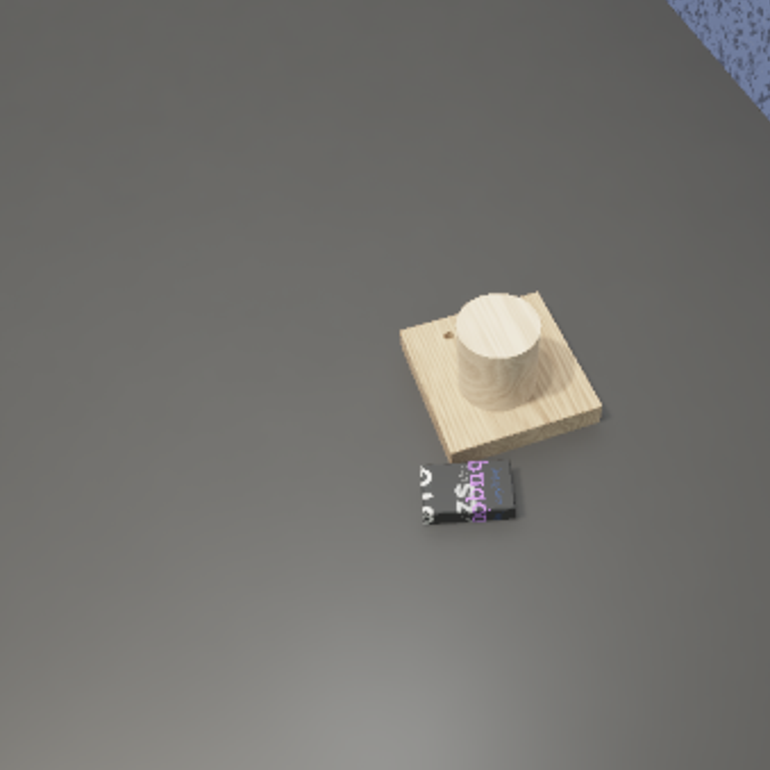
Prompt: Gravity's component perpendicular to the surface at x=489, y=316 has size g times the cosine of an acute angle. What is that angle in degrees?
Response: 0

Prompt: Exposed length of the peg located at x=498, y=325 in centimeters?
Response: 5.0

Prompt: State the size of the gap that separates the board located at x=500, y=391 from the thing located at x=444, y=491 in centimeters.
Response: 0.4

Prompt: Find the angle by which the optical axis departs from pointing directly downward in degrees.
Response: 37

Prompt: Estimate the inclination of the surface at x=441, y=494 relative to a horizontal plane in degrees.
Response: 0

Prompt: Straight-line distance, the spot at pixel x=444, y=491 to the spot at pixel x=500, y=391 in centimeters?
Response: 6.4

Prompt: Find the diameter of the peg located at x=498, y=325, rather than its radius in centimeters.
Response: 4.7

